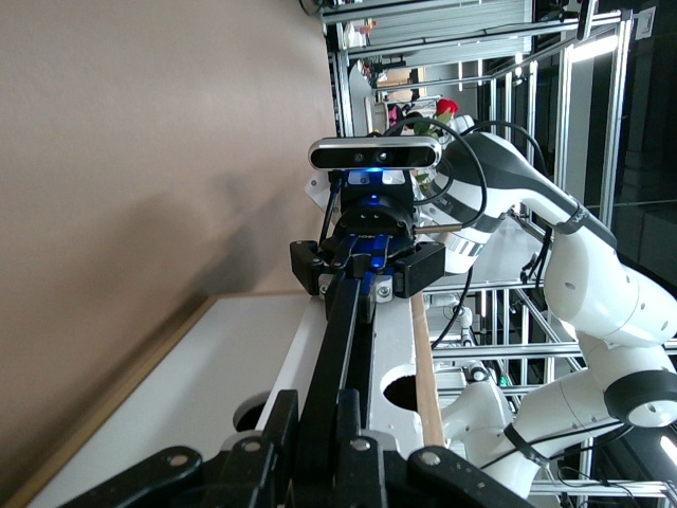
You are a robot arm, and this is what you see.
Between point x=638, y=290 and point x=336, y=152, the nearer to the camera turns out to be point x=336, y=152.
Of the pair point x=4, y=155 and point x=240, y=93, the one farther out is point x=240, y=93.
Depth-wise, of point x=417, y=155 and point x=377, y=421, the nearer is point x=377, y=421.
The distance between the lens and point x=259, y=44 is 25 inches.
